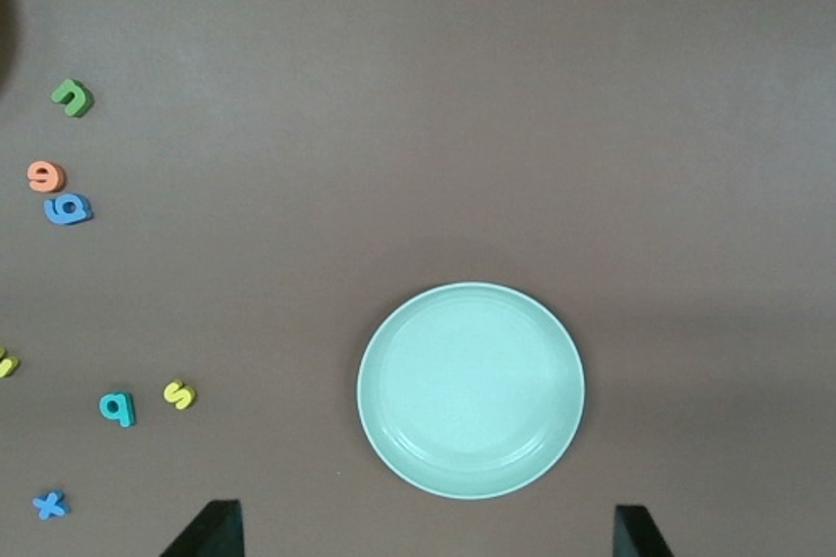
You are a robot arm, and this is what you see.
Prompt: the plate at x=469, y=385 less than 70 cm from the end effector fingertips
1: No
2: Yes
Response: 2

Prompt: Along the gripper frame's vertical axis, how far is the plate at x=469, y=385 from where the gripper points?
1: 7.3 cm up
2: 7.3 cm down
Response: 2

